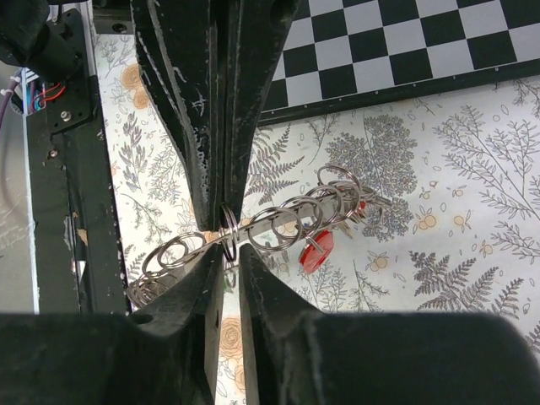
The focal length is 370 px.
Which side edge of the image, left or right, would the floral cloth near (472,153) reach if pushed sideways along the longest route out? -> left
As a diptych made by cutting this image in two, which panel shows the part of the chessboard near (375,52), left or right? -> right
